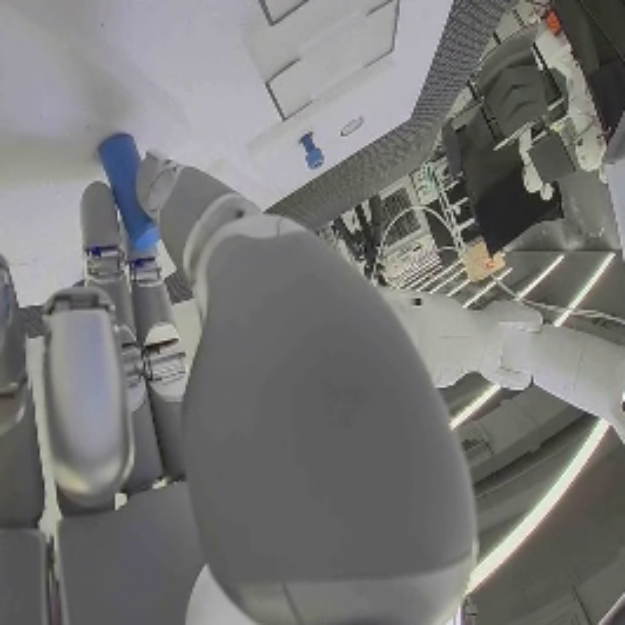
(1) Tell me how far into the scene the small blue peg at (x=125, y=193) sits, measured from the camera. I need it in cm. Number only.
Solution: 10.5
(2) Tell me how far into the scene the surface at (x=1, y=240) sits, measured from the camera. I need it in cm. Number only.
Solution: 11.1
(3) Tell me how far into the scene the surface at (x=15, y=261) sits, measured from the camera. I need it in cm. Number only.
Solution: 13.7
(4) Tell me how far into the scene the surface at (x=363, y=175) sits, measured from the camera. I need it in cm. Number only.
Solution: 45.5
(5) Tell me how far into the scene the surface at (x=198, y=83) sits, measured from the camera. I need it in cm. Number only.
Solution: 11.6
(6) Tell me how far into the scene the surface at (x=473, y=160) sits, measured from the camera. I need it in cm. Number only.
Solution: 226.4
